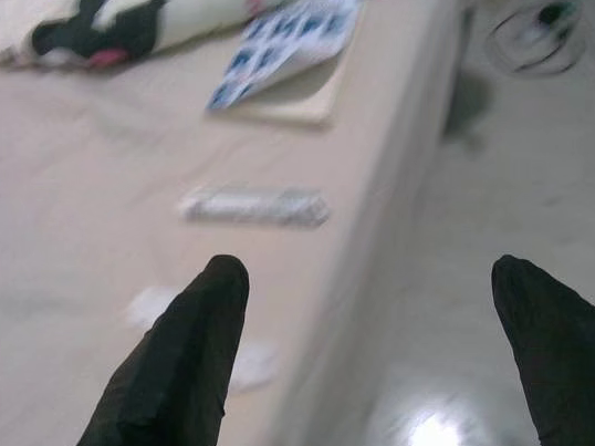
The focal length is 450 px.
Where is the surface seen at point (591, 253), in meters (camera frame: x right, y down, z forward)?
(0.572, 0.060, 0.841)

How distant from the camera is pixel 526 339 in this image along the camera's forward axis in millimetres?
88

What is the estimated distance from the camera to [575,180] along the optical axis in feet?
3.029

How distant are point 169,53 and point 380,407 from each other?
26.72 inches

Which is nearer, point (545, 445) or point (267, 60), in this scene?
point (545, 445)

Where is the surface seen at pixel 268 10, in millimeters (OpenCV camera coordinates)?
(-41, -301, 645)

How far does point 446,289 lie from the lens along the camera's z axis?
87.4cm

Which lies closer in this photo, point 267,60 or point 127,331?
point 127,331

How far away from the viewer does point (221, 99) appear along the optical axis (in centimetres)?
56.5

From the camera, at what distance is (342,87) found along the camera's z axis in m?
0.565

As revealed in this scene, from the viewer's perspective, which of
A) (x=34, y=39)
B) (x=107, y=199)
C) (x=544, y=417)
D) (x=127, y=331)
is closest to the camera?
(x=544, y=417)

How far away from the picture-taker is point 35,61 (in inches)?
25.61

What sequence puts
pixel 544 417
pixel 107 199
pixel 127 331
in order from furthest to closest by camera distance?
pixel 107 199, pixel 127 331, pixel 544 417

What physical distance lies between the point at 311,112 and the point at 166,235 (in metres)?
0.221

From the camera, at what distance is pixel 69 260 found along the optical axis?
0.504 meters

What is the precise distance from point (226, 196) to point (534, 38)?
1.090 metres

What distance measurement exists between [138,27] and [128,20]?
1.4 centimetres

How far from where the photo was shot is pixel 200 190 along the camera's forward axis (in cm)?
51.6

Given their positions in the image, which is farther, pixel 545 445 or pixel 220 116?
pixel 220 116

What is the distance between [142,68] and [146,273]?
1.078 ft

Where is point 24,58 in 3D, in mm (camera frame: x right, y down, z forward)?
(-378, -229, 649)

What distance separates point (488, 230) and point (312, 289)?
0.598 m

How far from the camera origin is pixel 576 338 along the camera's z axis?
0.237 feet
